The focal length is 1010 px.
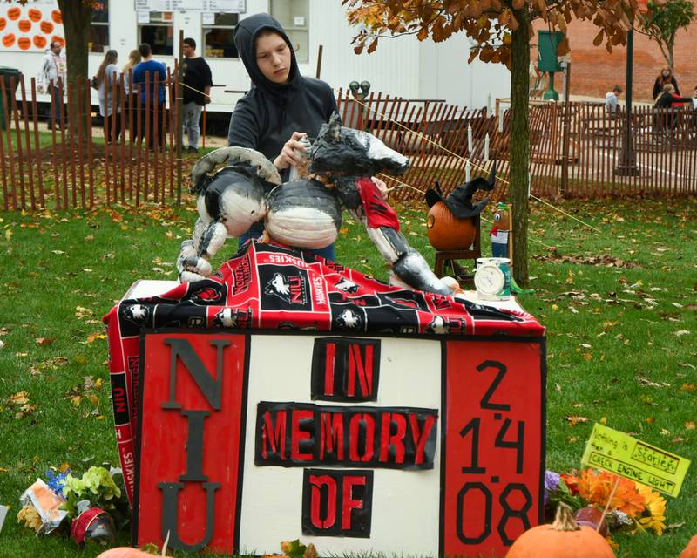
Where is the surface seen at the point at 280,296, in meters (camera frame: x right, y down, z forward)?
(-0.23, 0.06, 3.43)

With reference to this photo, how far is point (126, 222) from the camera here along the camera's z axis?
35.9ft

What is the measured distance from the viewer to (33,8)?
68.2ft

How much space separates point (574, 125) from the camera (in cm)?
1562

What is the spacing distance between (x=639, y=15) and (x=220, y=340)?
260 inches

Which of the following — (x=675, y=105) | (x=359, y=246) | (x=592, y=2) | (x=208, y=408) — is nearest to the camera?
(x=208, y=408)

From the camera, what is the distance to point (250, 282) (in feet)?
11.4

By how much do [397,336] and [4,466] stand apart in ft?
7.12

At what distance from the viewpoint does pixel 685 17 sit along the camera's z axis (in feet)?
91.7

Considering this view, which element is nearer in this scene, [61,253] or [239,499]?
[239,499]

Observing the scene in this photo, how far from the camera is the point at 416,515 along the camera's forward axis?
11.4ft

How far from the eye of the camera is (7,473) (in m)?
4.47

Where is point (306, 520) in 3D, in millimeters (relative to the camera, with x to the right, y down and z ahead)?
(-144, 825, 3459)

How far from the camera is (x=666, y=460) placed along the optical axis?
328 centimetres

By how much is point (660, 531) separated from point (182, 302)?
1.97 m

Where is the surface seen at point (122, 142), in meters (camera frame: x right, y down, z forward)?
(-2.63, -1.58, 11.77)

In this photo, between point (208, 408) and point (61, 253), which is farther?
point (61, 253)

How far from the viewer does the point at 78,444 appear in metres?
4.88

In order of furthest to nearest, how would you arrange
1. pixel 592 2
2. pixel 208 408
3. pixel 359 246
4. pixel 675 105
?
pixel 675 105 → pixel 359 246 → pixel 592 2 → pixel 208 408

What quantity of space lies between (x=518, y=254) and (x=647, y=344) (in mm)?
2052

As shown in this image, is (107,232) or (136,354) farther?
(107,232)

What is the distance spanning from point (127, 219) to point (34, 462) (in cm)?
680

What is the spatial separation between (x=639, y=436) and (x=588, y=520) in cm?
170
